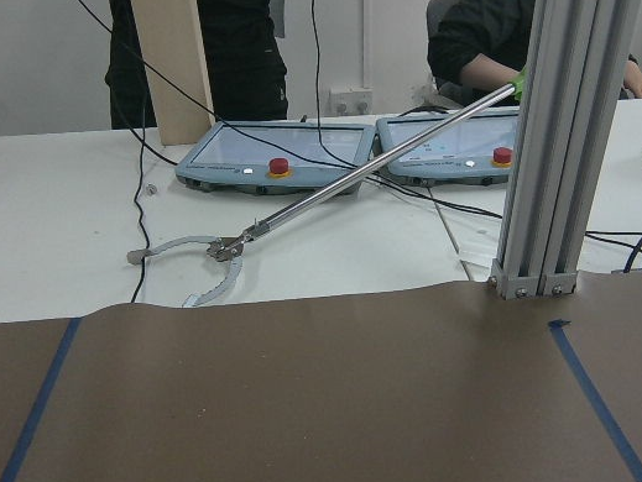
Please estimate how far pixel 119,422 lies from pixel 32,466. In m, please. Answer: approx 0.058 meters
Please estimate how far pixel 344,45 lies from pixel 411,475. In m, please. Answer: approx 2.112 meters
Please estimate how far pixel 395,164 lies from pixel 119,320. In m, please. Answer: approx 0.516 meters
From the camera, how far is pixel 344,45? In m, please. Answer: Roughly 2.263 meters from the viewpoint.
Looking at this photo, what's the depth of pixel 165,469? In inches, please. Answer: Maybe 14.9 inches.
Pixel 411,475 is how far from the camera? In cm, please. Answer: Maybe 36.3 centimeters.
